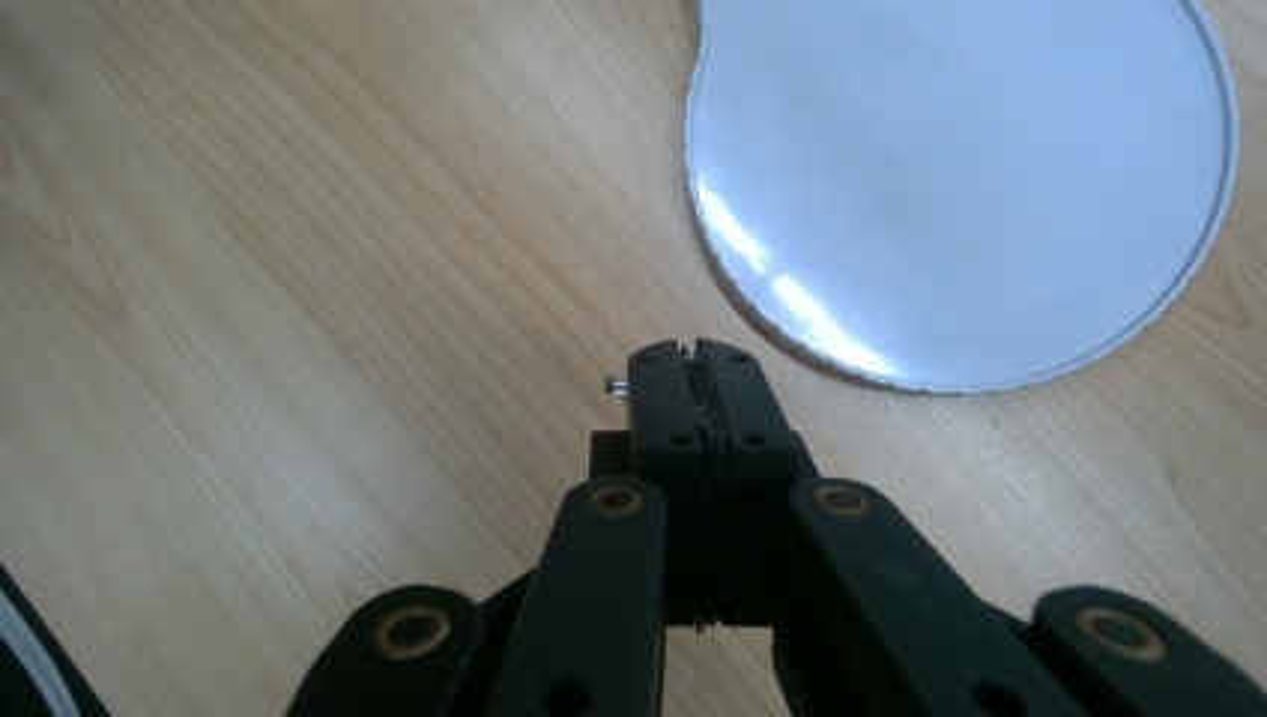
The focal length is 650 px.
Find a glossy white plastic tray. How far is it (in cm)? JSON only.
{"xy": [960, 156], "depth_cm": 21.0}
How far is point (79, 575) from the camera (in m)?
0.246
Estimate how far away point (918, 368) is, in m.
0.203
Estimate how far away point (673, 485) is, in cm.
8.1
